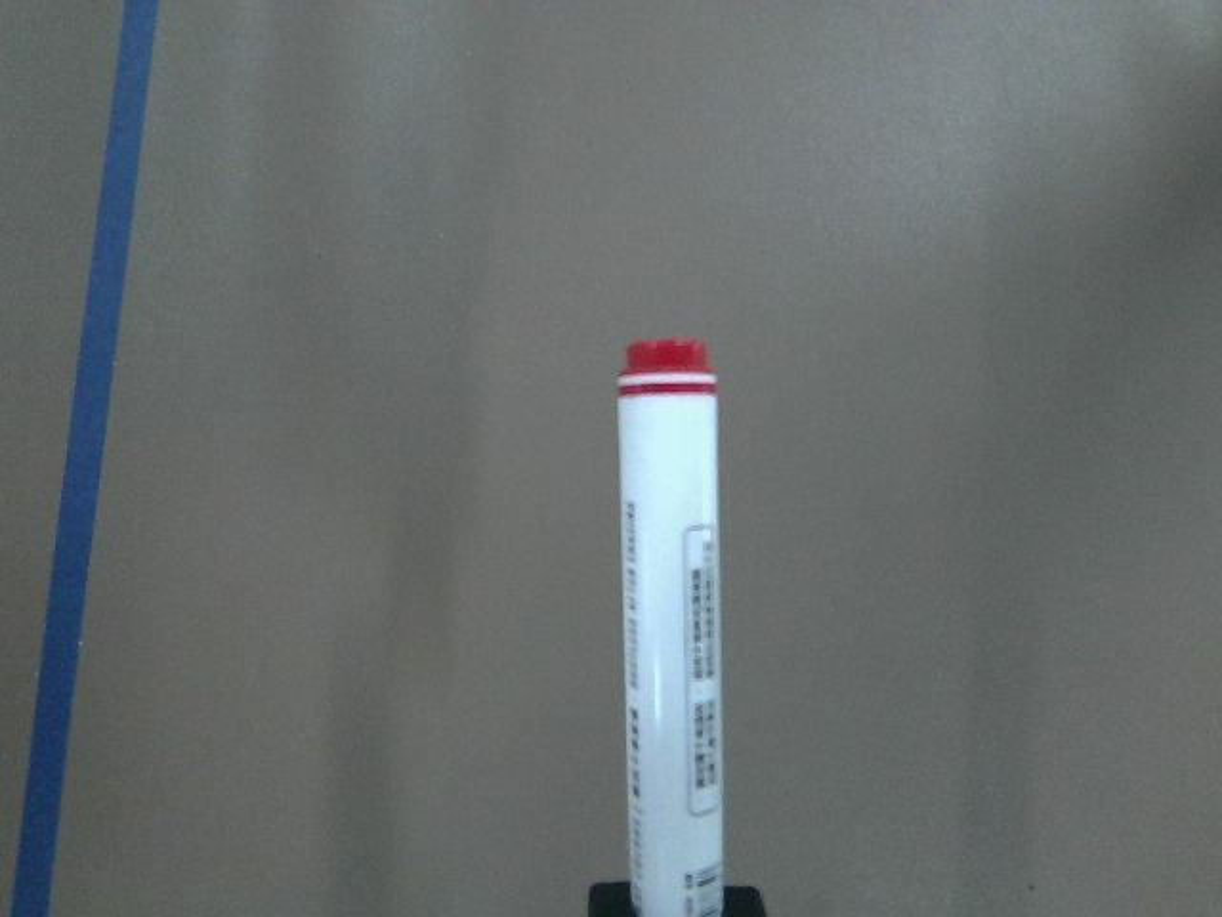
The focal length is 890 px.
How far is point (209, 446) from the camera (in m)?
0.252
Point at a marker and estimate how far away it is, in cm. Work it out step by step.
Location: (669, 383)
Opposite edges: (625, 628), (718, 627)
Size in the image = sqrt((718 - 625)^2 + (628 - 627)^2) = 93 px
Real size ≈ 1.3 cm
Distance = focal length * real size / size in the image = 890 * 1.3 / 93 = 12.4 cm
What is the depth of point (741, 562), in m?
0.264
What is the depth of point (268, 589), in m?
0.252
